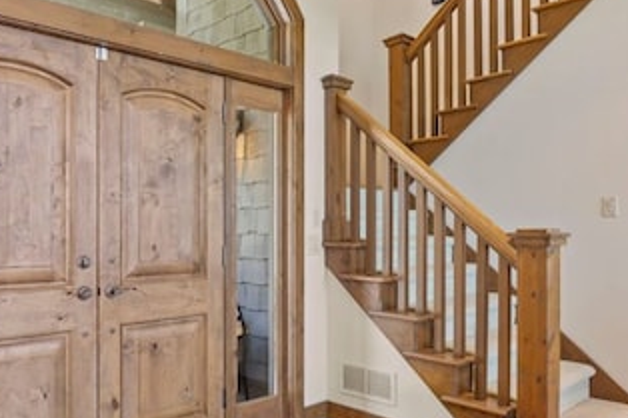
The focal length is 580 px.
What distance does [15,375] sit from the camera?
2.16 metres

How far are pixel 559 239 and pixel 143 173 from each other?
6.24 ft

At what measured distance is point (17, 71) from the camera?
2.22m

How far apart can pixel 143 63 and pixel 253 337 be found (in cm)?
155

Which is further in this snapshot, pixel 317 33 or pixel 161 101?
pixel 317 33

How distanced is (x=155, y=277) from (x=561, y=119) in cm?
276

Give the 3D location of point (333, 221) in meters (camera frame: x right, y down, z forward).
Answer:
(0.10, 0.08, 3.49)

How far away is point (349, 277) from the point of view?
3.39 meters

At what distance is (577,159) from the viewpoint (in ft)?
12.5

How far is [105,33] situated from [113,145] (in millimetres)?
477

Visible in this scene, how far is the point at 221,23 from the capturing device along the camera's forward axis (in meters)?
3.09

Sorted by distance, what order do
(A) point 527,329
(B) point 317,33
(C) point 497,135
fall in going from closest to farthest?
(A) point 527,329
(B) point 317,33
(C) point 497,135

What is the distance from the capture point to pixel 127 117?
2.58 metres

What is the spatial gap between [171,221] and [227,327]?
2.17 ft

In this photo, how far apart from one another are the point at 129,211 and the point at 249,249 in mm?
792

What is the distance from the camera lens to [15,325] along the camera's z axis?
2158 mm

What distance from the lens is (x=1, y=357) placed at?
2.12m

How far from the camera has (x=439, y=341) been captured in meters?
3.10

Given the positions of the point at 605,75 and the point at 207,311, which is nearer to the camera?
the point at 207,311

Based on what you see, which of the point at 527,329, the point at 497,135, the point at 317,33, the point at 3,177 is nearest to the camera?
the point at 3,177

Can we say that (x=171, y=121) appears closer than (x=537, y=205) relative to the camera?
Yes

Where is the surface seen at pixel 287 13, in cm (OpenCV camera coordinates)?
(-17, -111, 335)

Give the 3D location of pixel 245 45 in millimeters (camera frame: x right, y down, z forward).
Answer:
(-397, -900, 3208)
